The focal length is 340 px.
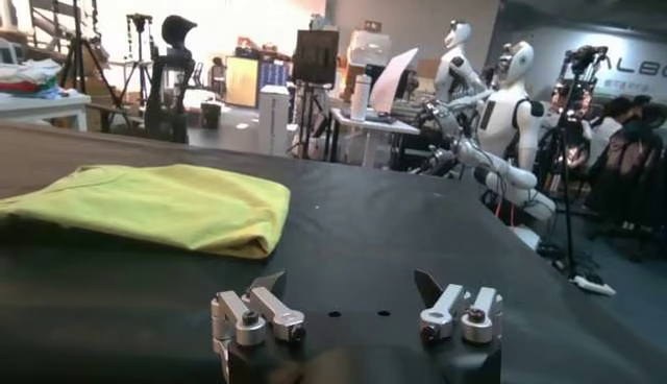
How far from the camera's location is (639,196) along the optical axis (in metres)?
2.504

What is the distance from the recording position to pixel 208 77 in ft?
24.075

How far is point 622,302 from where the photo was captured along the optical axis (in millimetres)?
1939

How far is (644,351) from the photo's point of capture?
0.970 ft

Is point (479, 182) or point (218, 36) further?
point (218, 36)

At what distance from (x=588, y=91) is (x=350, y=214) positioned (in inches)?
90.73

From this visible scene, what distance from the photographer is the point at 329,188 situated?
59.8 centimetres

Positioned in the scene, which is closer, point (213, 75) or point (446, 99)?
point (446, 99)

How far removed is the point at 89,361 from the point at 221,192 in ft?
0.825

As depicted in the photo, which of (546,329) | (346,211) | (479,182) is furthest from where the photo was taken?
(479,182)

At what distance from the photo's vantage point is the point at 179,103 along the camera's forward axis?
2122 mm

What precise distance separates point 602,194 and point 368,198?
287.3cm

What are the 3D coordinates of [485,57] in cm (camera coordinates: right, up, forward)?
(342.6, 319.1, 778.5)

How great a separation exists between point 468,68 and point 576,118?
2.864ft

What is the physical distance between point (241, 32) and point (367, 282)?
816.9 cm

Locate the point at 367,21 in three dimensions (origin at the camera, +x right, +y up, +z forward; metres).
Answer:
(0.703, 3.853, 7.467)

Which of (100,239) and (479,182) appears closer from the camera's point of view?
(100,239)

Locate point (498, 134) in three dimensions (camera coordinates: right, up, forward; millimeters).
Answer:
(883, 344, 1845)

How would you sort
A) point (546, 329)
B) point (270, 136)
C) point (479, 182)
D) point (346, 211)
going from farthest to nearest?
point (479, 182) → point (270, 136) → point (346, 211) → point (546, 329)

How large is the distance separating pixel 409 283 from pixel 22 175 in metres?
0.538

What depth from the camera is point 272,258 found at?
36.3 centimetres

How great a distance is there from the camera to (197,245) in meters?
0.346

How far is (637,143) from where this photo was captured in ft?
8.022
